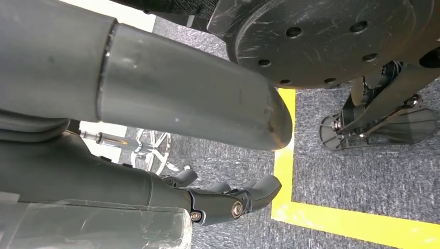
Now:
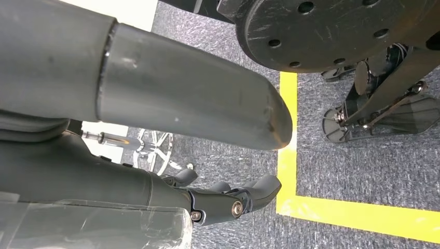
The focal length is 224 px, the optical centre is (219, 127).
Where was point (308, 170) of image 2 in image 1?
[304, 176]
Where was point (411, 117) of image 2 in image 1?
[408, 128]
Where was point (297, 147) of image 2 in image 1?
[294, 153]
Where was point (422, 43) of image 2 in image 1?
[415, 60]
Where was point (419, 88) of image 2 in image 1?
[414, 102]
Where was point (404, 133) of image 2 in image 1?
[401, 143]
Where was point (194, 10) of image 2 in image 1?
[187, 25]
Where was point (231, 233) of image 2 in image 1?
[226, 237]
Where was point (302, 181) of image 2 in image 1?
[297, 187]
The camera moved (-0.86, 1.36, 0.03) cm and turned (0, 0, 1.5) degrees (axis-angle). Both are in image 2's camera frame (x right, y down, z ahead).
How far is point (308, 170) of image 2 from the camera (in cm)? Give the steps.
Match in image 1: (304, 176)
Lens distortion: small
Corrected for the turn = (304, 176) rotated by (0, 0, -1.5) degrees = (305, 174)
Shift in y = 174 − 170 = 4 px, too small to triangulate
Estimated depth ≈ 67.3 cm
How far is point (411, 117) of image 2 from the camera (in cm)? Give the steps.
Match in image 1: (408, 128)
Lens distortion: small
Corrected for the turn = (408, 128) rotated by (0, 0, -1.5) degrees = (408, 123)
Shift in y = 123 − 117 = 6 px, too small to triangulate
Estimated depth ≈ 52.6 cm
